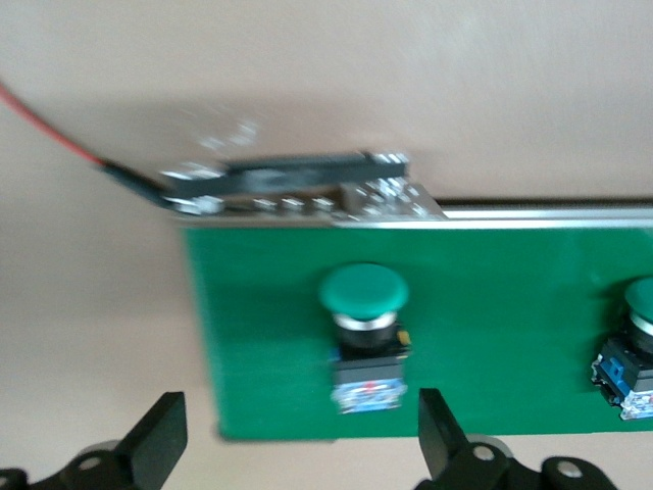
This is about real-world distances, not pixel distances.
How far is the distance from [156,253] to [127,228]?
2.5 cm

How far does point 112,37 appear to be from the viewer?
21.6 cm

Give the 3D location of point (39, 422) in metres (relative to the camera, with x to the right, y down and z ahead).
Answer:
(-0.252, 0.150, 0.340)

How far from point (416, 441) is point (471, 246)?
0.244 m

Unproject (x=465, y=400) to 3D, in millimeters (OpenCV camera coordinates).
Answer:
(83, 92, 240)

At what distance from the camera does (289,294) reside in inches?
8.20

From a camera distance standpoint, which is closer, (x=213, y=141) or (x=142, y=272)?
(x=213, y=141)

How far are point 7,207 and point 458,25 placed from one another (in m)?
0.301

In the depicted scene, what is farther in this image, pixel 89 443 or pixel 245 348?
pixel 89 443

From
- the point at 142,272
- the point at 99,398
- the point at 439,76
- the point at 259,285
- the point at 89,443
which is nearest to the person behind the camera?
the point at 259,285

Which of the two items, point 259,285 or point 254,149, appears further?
point 254,149

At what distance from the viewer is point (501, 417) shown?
0.246 meters

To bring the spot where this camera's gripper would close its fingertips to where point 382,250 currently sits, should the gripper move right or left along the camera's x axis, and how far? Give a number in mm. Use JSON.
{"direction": "right", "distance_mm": 36}

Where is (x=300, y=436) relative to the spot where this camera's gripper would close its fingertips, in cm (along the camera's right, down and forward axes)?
(-0.8, 5.7, 8.7)

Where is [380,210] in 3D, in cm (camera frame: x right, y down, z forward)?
(2.6, -2.0, 20.3)

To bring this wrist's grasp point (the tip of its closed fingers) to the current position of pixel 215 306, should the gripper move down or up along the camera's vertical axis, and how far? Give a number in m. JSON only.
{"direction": "up", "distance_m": 0.031}

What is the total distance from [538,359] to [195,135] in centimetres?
24.2

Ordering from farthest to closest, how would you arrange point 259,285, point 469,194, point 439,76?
point 469,194
point 439,76
point 259,285

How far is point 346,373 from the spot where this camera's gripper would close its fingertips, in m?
0.046

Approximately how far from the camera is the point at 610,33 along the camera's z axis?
220 millimetres

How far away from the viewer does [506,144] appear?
24.6 centimetres

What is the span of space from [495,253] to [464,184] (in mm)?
74

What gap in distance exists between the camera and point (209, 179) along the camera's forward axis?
186 millimetres

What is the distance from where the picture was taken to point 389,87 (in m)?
0.230

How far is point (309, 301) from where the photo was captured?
0.688ft

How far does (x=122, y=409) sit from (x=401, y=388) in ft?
0.842

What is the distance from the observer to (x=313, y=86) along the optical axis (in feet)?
0.752
